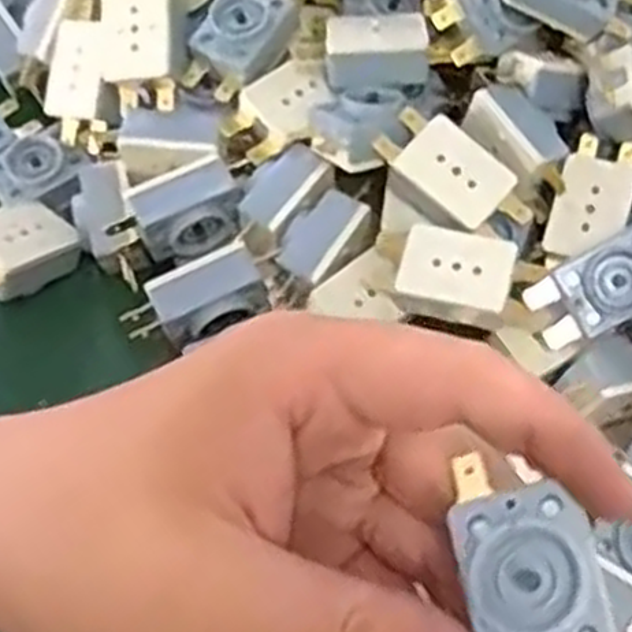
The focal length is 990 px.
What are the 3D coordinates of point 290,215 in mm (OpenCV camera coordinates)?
(-8, -36, 358)

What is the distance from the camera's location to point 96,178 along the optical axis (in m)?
0.393

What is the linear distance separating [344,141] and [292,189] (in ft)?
0.093

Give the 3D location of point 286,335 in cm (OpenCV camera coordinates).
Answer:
(-0.6, 0.4, 20.9)

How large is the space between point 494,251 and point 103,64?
169mm

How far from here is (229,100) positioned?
1.239 ft

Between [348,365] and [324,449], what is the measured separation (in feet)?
0.070

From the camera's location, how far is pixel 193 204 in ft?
1.179

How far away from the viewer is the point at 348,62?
36.4 centimetres

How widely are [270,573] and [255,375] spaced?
40 millimetres

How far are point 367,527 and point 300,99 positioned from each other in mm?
195

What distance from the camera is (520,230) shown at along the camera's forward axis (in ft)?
1.149

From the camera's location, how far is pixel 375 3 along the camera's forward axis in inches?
15.13

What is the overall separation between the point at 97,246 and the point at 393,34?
0.445 ft

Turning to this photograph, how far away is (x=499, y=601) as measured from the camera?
18.7cm

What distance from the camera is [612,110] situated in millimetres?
333

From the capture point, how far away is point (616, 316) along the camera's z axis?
317 mm

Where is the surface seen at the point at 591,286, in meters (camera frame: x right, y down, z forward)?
(0.091, -0.010, 0.317)
